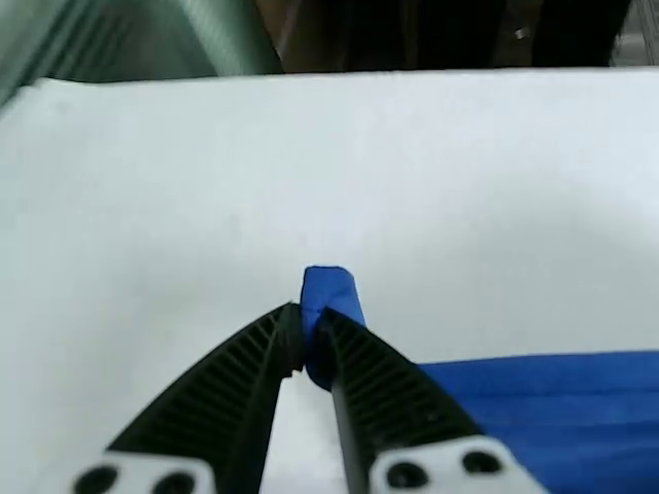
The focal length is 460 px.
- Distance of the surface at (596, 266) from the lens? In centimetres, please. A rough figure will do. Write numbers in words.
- Thirty-one centimetres.
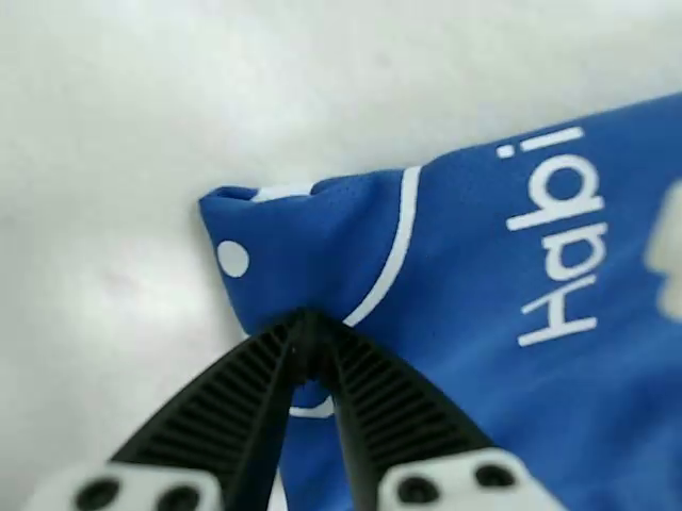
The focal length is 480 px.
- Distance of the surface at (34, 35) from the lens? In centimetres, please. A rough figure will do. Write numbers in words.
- Thirteen centimetres.
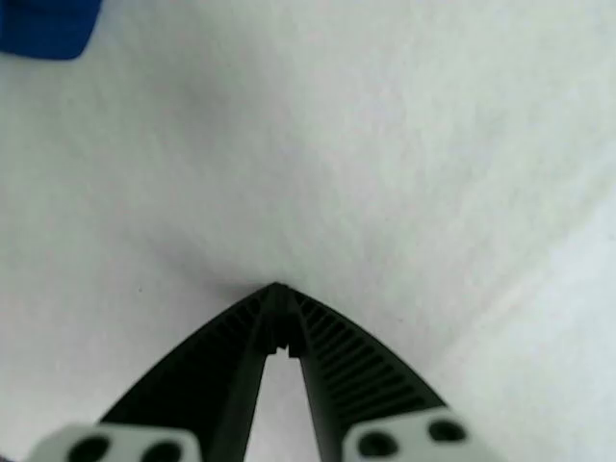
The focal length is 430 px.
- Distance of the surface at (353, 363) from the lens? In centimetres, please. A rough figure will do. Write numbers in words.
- Nine centimetres.
